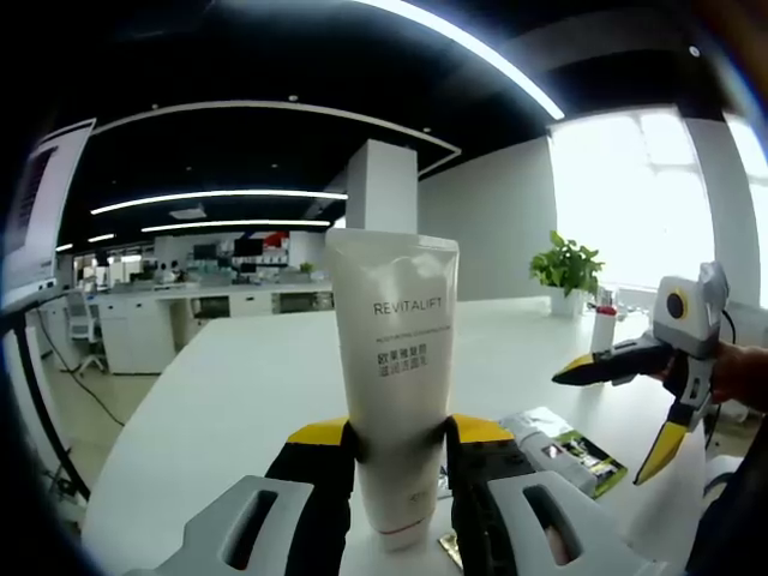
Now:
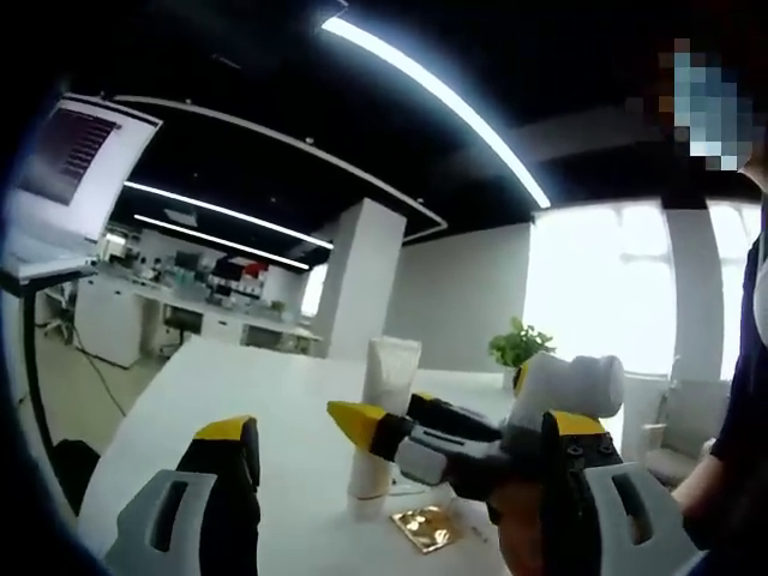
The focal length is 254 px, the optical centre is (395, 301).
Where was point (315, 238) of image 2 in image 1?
[328, 192]
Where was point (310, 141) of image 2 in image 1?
[294, 98]
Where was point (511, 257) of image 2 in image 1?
[534, 176]
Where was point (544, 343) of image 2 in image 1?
[589, 258]
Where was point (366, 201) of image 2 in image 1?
[370, 142]
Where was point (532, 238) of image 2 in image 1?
[551, 153]
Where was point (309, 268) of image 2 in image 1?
[330, 223]
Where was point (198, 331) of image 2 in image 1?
[227, 314]
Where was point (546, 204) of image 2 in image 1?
[560, 115]
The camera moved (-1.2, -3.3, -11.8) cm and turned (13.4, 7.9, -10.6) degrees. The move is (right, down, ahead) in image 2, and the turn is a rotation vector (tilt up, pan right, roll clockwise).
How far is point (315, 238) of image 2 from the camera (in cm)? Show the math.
Match in image 1: (328, 192)
Lens distortion: too large to triangulate
Estimated depth ≈ 457.2 cm
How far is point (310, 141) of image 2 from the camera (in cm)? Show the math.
Match in image 1: (294, 98)
Lens distortion: too large to triangulate
Estimated depth ≈ 240.7 cm
